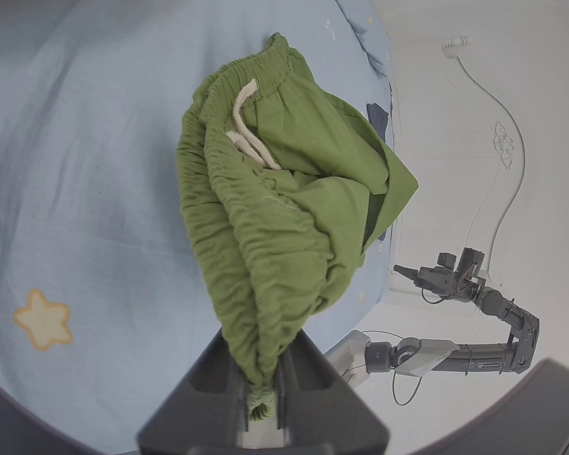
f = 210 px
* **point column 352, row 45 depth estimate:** 18.3 in.
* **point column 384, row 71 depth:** 26.0 in.
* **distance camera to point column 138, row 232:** 4.4 in.
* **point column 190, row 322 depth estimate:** 5.8 in.
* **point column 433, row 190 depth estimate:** 32.8 in.
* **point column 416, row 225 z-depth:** 34.0 in.
